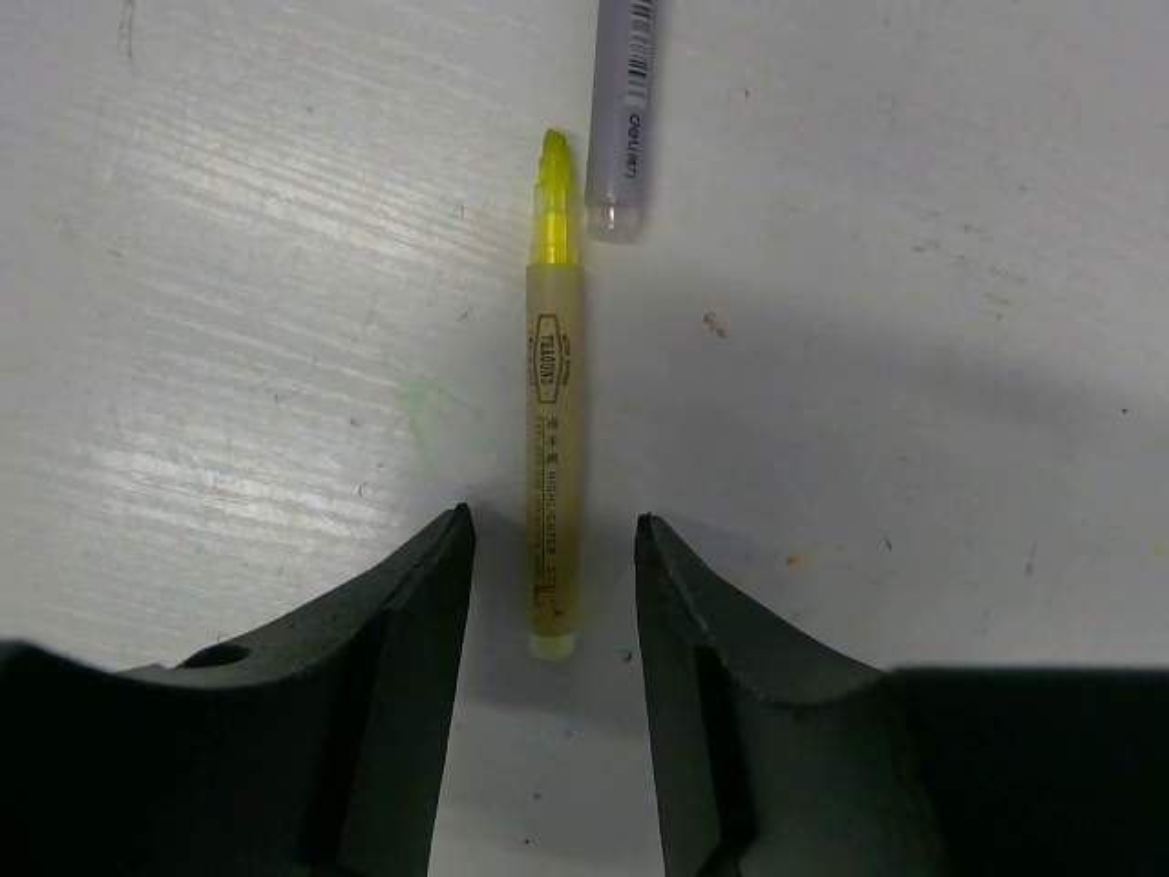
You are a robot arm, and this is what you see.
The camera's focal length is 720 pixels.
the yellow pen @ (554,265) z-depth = 14 cm.
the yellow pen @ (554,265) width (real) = 1 cm.
